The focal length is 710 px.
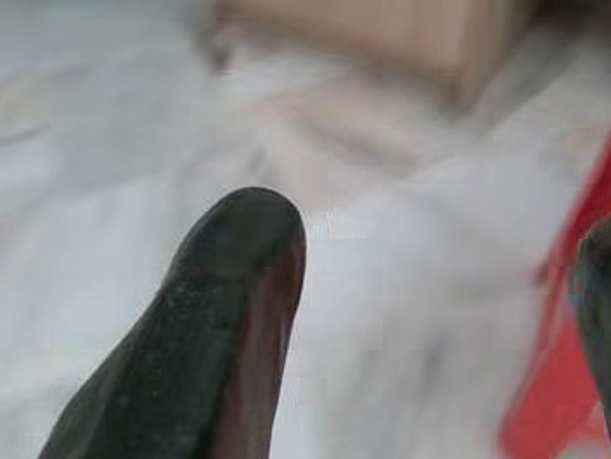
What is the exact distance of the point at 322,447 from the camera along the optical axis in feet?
2.73

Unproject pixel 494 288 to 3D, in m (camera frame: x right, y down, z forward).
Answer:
(0.271, 0.085, 0.975)

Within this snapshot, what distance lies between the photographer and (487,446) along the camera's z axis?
2.714ft

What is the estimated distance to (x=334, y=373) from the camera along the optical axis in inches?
35.26

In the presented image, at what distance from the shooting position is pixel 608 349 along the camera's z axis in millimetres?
89

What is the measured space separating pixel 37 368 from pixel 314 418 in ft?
1.17

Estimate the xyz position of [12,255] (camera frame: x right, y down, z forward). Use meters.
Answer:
(-0.414, 0.036, 1.039)

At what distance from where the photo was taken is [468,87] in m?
1.21

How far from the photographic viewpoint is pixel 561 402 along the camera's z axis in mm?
698

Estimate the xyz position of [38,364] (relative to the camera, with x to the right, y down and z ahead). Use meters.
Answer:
(-0.334, 0.171, 0.923)

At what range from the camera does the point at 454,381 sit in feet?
2.90

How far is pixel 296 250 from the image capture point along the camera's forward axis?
0.10 m

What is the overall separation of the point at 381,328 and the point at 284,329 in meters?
0.85

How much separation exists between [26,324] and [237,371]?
0.97 meters

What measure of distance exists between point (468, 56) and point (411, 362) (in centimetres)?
55.9

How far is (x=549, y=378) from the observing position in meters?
0.70
